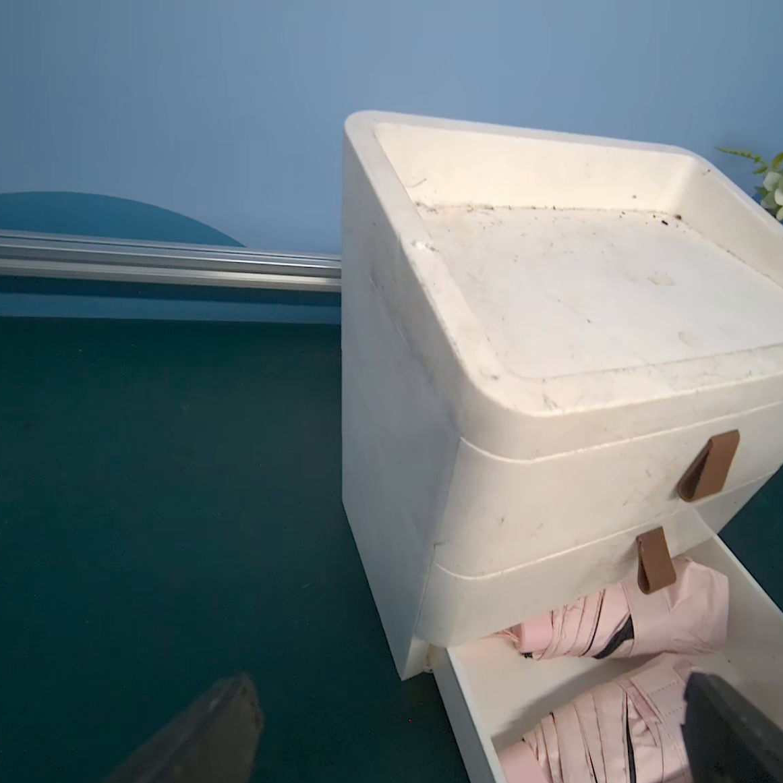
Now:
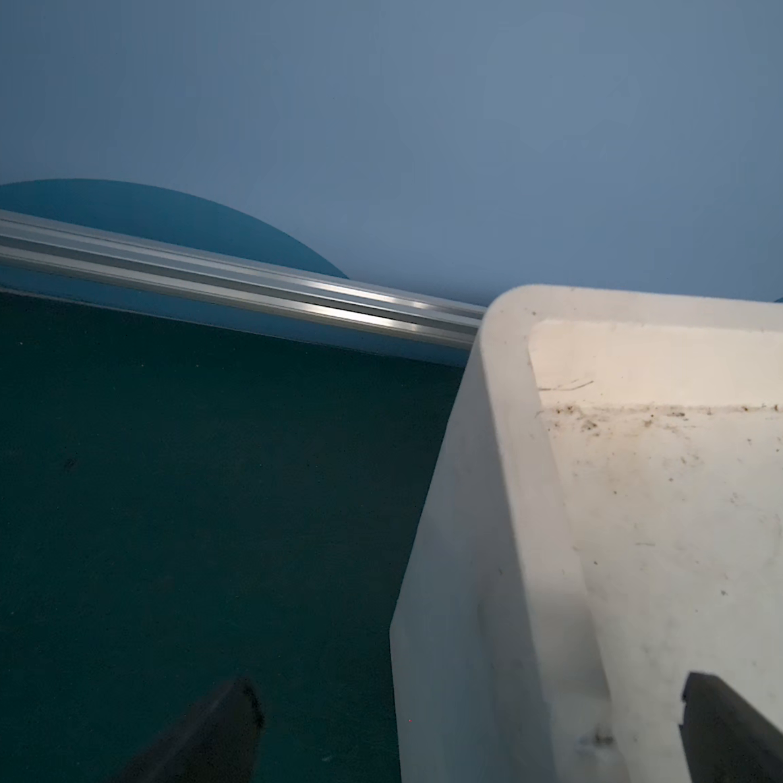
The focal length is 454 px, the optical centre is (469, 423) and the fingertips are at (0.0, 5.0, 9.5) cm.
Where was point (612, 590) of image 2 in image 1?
[448, 258]
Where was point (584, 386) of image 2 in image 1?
[421, 183]
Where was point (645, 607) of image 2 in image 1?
[468, 262]
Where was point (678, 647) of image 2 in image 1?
[487, 274]
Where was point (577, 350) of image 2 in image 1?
[408, 150]
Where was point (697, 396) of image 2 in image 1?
[498, 197]
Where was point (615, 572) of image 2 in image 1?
[450, 253]
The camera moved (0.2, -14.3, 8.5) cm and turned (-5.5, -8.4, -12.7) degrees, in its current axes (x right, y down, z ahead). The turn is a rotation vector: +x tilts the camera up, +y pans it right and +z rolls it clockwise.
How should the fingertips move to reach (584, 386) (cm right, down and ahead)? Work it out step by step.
Match in image 1: (421, 183)
Lens distortion: small, but non-square pixels can throw off triangulation
Estimated depth ≈ 16.5 cm
Right of the camera = (x - centre x) × depth / focal length = (584 - 469) × 16.5 / 454 = 4.2 cm
Down from the camera = (y - centre y) × depth / focal length = (386 - 423) × 16.5 / 454 = -1.3 cm
Offset = (right, down, depth) - fingertips = (4.2, -1.3, 16.5) - (0.0, 5.0, 9.5) = (4.2, -6.3, 7.0) cm
Would closing now pinch that exact spot? no
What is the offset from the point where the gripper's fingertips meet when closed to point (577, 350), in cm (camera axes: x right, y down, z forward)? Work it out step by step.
Match in image 1: (408, 150)
Lens distortion: small, but non-square pixels can throw off triangulation
Estimated depth ≈ 15.1 cm
Right of the camera = (x - centre x) × depth / focal length = (577 - 469) × 15.1 / 454 = 3.6 cm
Down from the camera = (y - centre y) × depth / focal length = (350 - 423) × 15.1 / 454 = -2.4 cm
Offset = (right, down, depth) - fingertips = (3.6, -2.4, 15.1) - (0.0, 5.0, 9.5) = (3.6, -7.4, 5.6) cm
Would closing now pinch that exact spot? no
